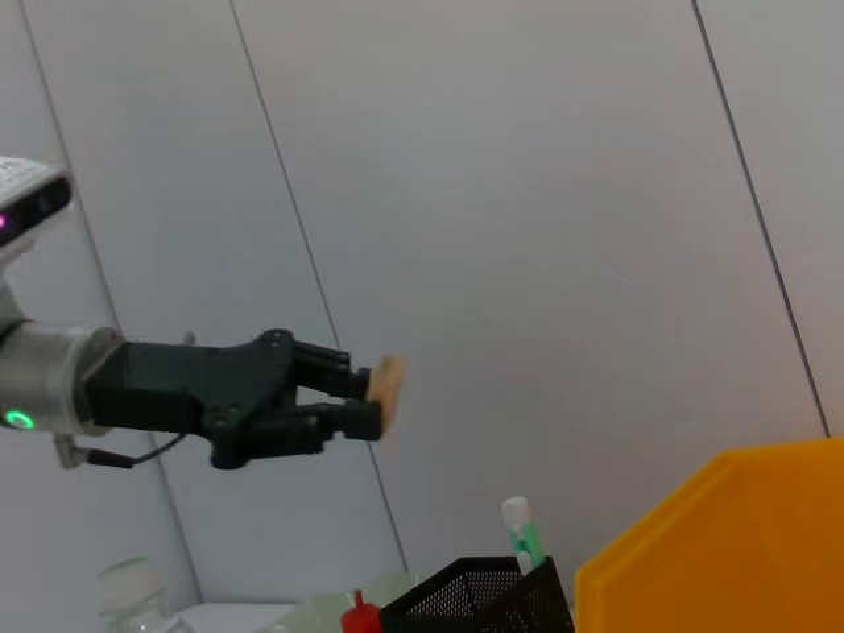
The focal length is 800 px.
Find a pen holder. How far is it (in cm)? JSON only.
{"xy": [479, 594], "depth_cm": 47.1}
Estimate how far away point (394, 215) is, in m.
0.681
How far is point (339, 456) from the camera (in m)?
0.792
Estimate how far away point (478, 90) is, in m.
0.605
